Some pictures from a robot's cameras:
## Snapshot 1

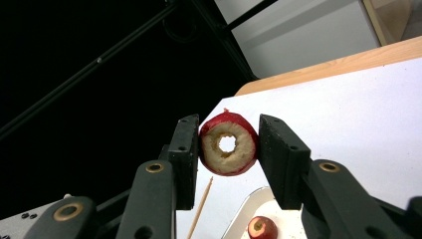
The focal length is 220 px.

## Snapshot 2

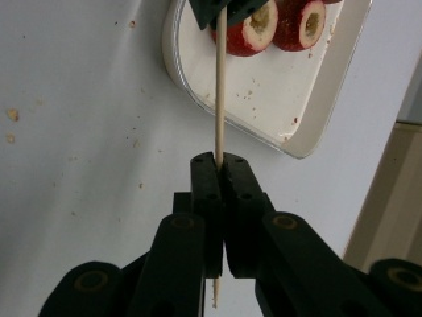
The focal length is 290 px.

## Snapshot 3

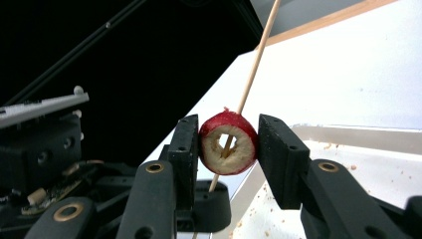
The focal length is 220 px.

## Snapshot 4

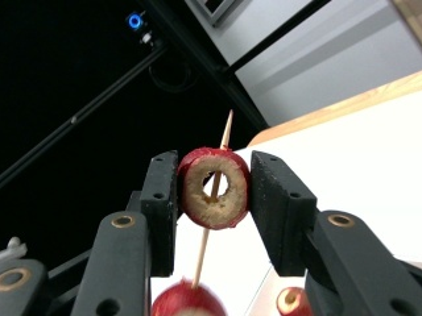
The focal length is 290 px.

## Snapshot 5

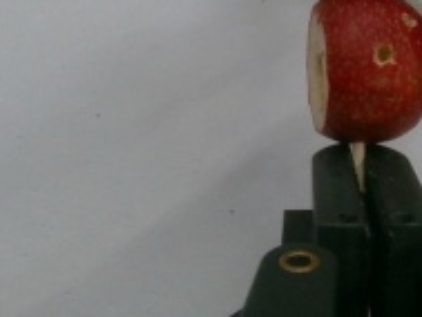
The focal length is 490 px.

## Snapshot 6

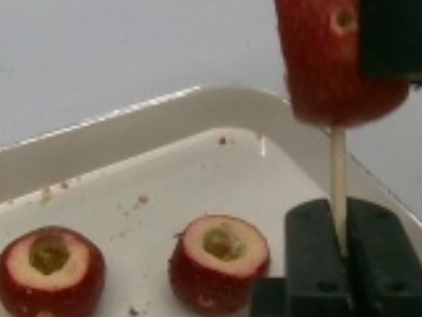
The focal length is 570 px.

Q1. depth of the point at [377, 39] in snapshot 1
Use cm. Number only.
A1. 138

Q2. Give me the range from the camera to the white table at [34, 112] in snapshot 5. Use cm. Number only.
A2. 15

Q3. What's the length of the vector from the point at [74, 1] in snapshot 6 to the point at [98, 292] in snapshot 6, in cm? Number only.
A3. 18

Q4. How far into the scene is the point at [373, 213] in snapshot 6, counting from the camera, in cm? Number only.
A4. 9

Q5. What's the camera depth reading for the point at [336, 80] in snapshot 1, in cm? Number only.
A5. 36

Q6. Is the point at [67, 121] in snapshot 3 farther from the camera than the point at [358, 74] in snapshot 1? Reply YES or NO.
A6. NO

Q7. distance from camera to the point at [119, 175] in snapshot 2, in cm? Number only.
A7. 12

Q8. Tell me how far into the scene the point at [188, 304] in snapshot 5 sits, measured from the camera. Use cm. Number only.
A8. 12

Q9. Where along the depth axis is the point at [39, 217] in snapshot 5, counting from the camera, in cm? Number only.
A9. 14

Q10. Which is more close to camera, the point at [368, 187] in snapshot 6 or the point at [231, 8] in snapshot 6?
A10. point at [368, 187] in snapshot 6

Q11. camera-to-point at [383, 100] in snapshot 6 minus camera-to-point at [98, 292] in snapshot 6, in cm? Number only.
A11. -7

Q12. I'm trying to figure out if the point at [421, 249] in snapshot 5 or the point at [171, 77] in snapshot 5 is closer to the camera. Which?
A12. point at [421, 249] in snapshot 5

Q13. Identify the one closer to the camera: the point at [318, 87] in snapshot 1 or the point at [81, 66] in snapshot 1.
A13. point at [318, 87] in snapshot 1

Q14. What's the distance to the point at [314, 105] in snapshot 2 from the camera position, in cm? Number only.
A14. 22

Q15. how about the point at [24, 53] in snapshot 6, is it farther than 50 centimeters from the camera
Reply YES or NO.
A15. NO

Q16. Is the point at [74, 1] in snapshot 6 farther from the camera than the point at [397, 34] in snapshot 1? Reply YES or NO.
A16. NO

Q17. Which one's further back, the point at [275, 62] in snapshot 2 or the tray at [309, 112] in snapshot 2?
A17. tray at [309, 112] in snapshot 2

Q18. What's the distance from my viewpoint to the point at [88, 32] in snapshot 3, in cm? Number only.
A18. 117

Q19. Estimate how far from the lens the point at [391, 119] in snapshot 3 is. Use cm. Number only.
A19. 18

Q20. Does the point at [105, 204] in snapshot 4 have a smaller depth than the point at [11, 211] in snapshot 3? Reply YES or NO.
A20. NO

